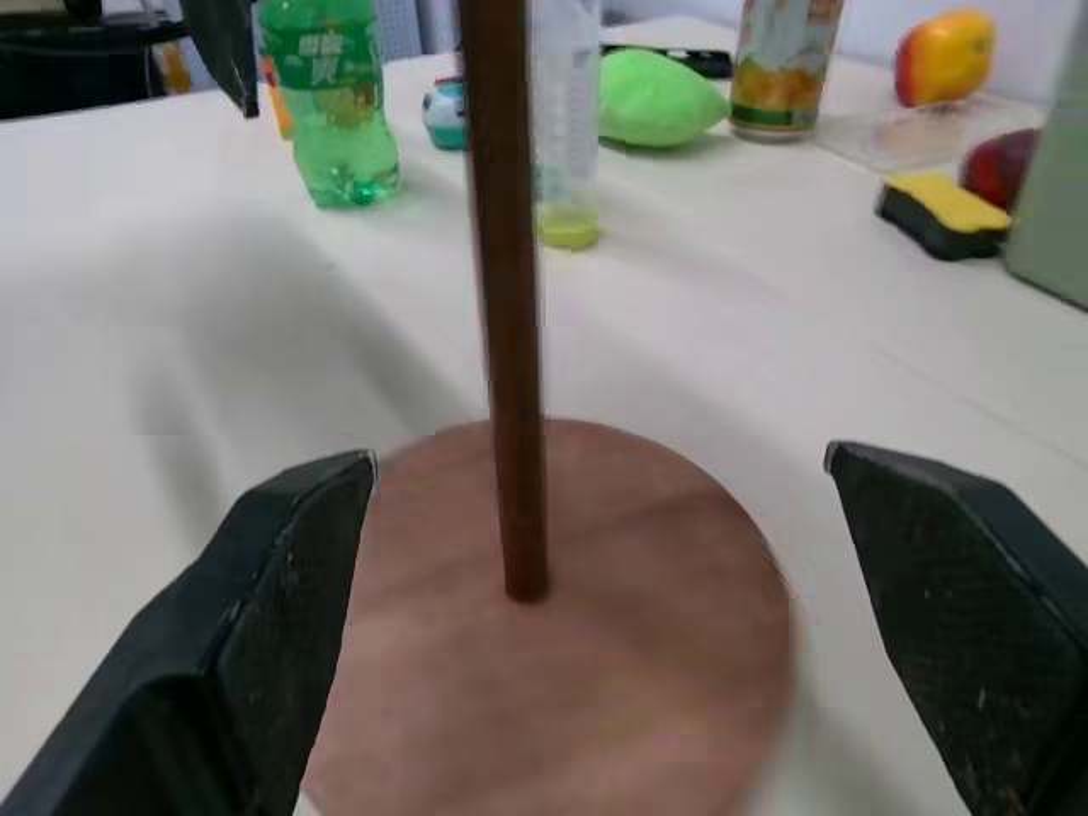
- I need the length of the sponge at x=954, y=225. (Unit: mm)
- 73 millimetres
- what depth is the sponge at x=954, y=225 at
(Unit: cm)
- 34.1 centimetres
